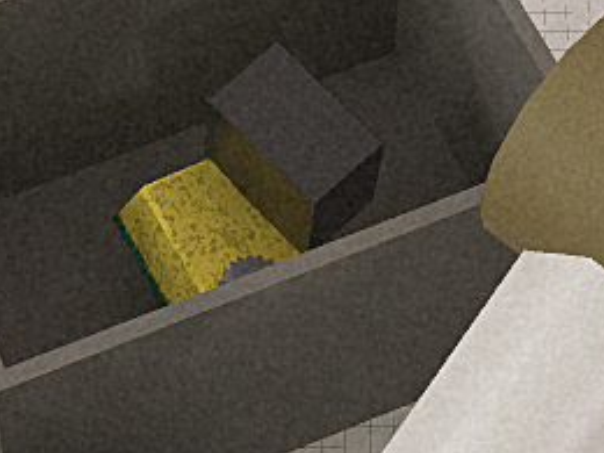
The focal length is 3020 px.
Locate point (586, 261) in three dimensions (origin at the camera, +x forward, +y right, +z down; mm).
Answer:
(1019, 96, 12)

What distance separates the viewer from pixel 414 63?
1567mm

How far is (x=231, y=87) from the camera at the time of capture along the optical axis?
4.597 feet

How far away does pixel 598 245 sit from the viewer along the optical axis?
1013 millimetres

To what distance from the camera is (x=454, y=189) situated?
5.083 ft

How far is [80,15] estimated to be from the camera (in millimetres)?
1439

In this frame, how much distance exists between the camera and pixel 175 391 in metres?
1.367

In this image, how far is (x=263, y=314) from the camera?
134.4cm

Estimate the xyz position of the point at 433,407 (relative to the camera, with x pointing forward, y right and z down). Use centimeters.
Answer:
(104.8, 4.6, 6.3)

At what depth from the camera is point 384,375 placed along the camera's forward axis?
57.02 inches

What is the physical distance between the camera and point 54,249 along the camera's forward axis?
1527mm
